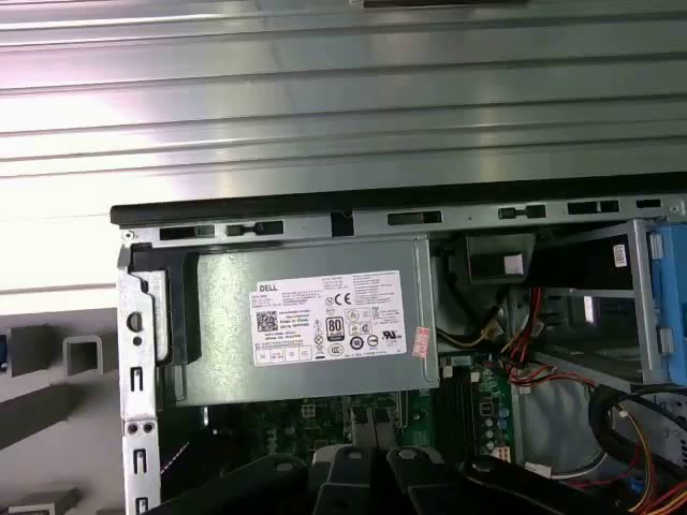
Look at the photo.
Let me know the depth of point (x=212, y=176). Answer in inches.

about 14.7 inches

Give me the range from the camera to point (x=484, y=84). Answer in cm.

about 38.3 centimeters

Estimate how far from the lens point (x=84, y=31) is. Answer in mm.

about 379 millimeters

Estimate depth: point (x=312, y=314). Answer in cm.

about 21.5 centimeters

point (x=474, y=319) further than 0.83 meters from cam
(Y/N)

N

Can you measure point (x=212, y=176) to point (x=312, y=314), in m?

about 0.214 meters

